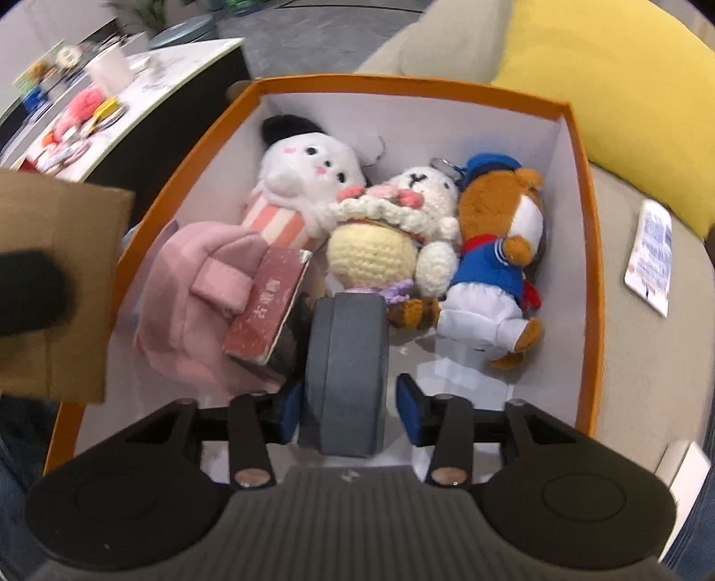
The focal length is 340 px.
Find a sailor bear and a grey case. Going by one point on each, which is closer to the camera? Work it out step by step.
Sailor bear: pixel (495, 268), depth ≈ 16.3 cm
Grey case: pixel (343, 356), depth ≈ 12.9 cm
Compare the depths: 12.9 < 16.3
Closer: grey case
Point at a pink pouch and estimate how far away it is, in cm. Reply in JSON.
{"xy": [192, 289], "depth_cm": 12.3}
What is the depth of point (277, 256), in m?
0.154
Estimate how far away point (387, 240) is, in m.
0.173
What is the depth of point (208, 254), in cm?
13.0
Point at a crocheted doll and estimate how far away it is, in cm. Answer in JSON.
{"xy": [371, 249], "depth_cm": 17.2}
